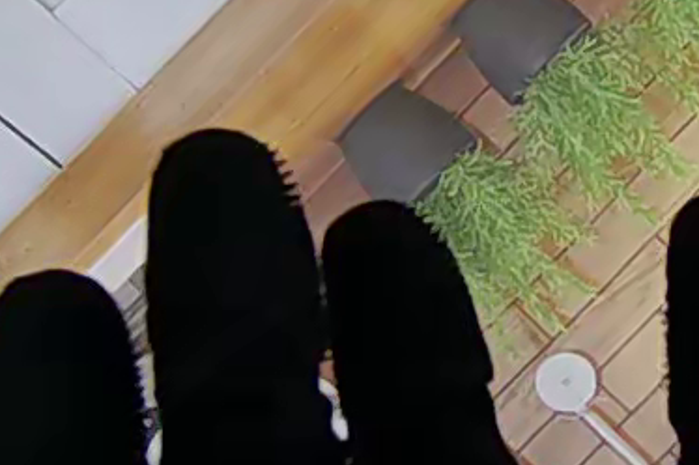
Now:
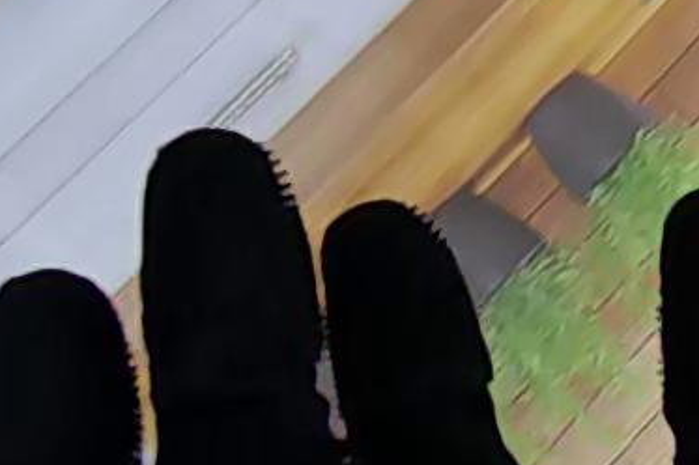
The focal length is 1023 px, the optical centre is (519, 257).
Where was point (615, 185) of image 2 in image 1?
out of view
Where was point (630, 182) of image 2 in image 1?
out of view
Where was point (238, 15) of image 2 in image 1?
out of view
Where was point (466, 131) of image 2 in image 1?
out of view
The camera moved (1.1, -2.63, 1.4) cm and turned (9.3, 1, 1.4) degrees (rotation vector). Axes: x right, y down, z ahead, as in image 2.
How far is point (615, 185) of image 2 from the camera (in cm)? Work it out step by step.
In image 1: out of view, so can't triangulate
Depth ≈ 50.6 cm
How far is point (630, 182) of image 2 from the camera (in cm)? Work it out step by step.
In image 1: out of view, so can't triangulate
Depth ≈ 50.7 cm
